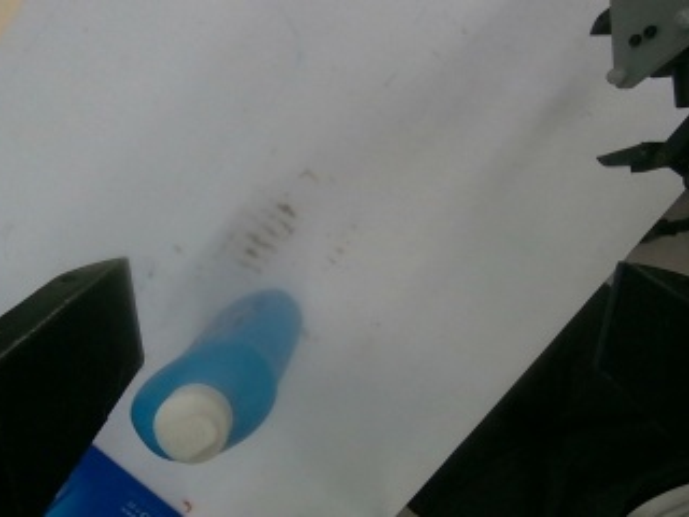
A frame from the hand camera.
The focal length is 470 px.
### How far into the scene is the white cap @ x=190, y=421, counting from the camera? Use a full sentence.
Relative to the camera, the white cap @ x=190, y=421 sits at a depth of 19.1 centimetres.

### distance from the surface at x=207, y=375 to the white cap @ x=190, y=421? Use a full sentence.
The distance separating the surface at x=207, y=375 and the white cap @ x=190, y=421 is roughly 2.6 centimetres.

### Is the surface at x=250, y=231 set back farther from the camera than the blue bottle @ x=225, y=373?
yes

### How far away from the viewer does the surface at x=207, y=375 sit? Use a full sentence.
Measured from the camera, the surface at x=207, y=375 is 21.3 centimetres away.

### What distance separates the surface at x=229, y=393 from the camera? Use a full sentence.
Measured from the camera, the surface at x=229, y=393 is 21.0 centimetres away.

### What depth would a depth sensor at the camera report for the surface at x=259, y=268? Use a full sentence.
The surface at x=259, y=268 lies at roughly 38.1 centimetres from the camera.

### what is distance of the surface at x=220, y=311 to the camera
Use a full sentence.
The scene depth at the surface at x=220, y=311 is 38.3 centimetres.

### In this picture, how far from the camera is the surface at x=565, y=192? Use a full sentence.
Along the camera's viewing axis, the surface at x=565, y=192 is 38.1 centimetres out.

